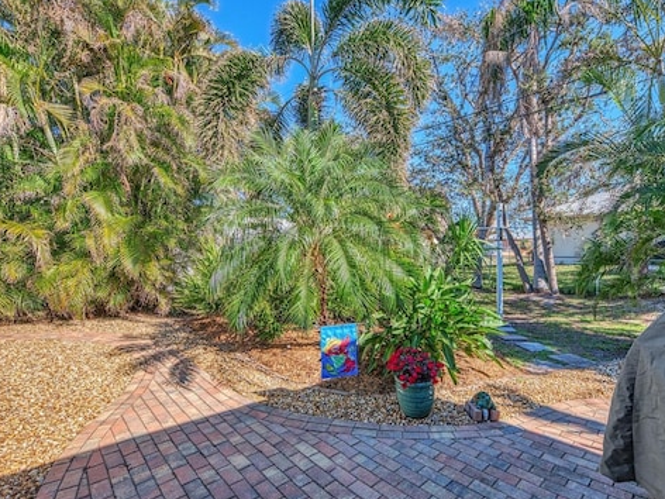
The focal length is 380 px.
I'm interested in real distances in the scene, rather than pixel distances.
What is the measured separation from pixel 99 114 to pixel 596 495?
32.2ft

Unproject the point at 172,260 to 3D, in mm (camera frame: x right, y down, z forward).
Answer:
(-3580, 231, 8946)

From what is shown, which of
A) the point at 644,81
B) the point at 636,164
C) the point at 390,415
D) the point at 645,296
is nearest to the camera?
the point at 390,415

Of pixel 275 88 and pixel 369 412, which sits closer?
pixel 369 412

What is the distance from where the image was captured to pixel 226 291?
252 inches

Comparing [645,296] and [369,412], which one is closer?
[369,412]

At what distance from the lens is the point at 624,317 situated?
8550 millimetres

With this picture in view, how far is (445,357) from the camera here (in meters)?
4.58

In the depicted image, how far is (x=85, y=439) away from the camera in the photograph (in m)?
3.72

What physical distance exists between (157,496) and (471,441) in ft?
8.35

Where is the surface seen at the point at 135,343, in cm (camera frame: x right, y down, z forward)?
(-333, 160, 682)

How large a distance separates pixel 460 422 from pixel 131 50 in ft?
31.6

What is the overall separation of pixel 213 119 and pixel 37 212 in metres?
4.03

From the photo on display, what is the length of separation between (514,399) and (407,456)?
1744mm

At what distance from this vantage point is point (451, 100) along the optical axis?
1394 cm

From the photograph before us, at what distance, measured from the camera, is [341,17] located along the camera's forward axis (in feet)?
24.7

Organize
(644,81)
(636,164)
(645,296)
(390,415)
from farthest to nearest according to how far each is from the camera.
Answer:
(645,296)
(644,81)
(636,164)
(390,415)

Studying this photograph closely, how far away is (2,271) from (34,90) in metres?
3.55

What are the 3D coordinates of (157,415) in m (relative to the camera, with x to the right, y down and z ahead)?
(-1.79, 1.71, 4.12)

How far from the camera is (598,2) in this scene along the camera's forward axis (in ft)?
22.0

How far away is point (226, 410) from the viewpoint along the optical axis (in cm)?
417

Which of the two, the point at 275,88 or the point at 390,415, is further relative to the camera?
the point at 275,88

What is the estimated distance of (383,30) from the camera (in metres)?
7.29
